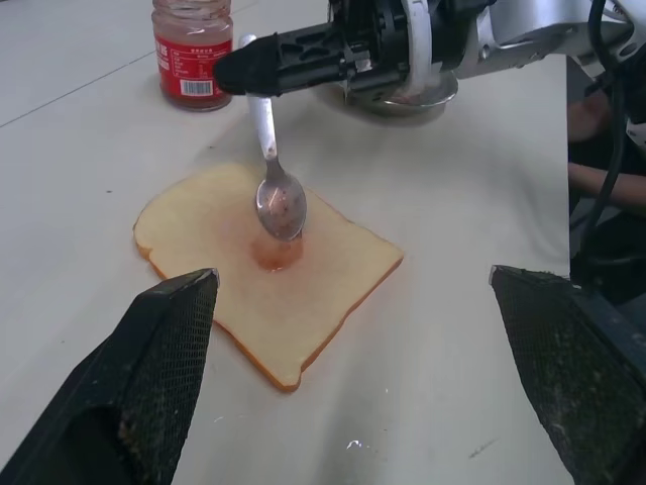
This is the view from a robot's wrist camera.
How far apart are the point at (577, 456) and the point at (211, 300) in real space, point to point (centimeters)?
Around 8.1 centimeters, point to point.
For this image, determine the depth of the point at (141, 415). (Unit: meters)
The depth is 0.061 meters.
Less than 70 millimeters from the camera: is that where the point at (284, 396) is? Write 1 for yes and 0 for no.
0
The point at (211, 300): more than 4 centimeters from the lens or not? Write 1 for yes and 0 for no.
1
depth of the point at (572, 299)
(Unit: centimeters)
About 7.1 centimeters.
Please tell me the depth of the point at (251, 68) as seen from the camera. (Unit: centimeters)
Approximately 20.6 centimeters.
